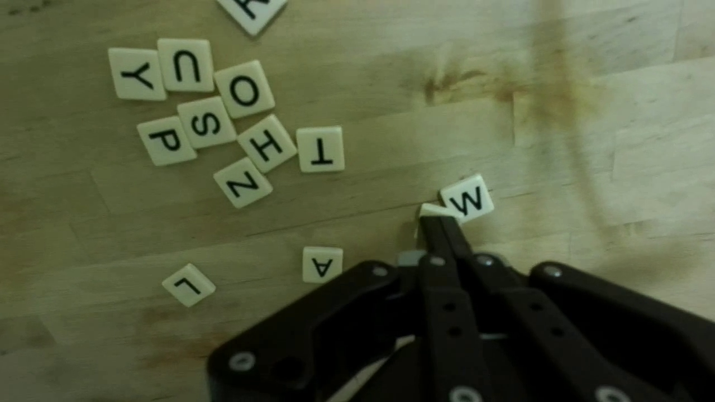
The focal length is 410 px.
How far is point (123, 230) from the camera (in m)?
0.191
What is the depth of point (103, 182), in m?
0.180
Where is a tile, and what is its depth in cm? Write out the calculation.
Location: (132, 62)
Endpoints: (132, 49), (142, 99)
Span in pixels = √((142 − 132)² + (99 − 49)²) = 51 px
Actual span ≈ 1.8 cm
Distance from the camera = focal length × actual span / span in pixels = 410 × 1.8 / 51 = 14.5 cm
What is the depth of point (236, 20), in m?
0.148
